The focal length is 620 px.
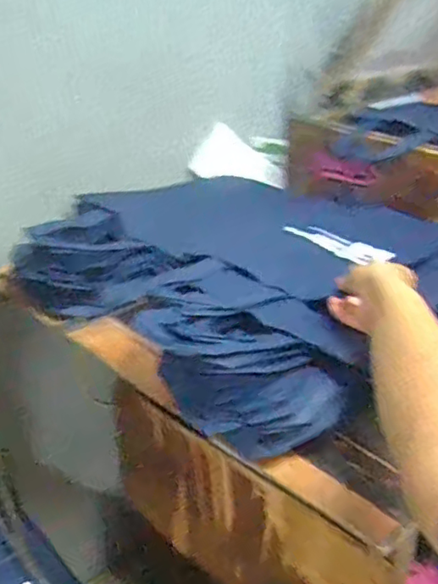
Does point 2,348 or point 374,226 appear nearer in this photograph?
point 374,226

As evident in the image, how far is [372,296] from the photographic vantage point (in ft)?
1.844

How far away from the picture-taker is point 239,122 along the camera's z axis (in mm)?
1160

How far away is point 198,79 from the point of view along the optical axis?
3.763 feet

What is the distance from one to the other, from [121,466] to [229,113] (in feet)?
2.331

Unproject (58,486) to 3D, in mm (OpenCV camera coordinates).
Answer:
(-327, 394, 1229)

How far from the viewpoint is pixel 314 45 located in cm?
111.8

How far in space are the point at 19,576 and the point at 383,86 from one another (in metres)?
1.097

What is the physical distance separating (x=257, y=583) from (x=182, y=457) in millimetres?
242

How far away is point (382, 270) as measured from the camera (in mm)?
574

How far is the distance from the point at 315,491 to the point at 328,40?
84.9cm

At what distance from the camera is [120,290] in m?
0.795

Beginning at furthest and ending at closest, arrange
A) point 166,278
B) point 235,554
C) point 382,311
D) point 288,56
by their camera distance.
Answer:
point 288,56 > point 235,554 > point 166,278 > point 382,311

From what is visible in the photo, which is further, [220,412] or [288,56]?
[288,56]

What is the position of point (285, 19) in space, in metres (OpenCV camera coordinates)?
(0.115, -0.466, 1.093)

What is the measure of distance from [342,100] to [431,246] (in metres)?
0.397

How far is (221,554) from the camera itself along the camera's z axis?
1035mm

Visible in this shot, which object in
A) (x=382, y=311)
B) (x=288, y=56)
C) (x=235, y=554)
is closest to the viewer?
(x=382, y=311)

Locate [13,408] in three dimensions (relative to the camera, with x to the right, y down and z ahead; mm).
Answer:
(-407, 232, 1208)

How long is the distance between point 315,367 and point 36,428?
80.8 cm

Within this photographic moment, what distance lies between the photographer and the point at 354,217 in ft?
3.501

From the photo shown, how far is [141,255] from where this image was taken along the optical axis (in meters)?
0.813

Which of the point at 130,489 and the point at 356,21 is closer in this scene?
the point at 356,21
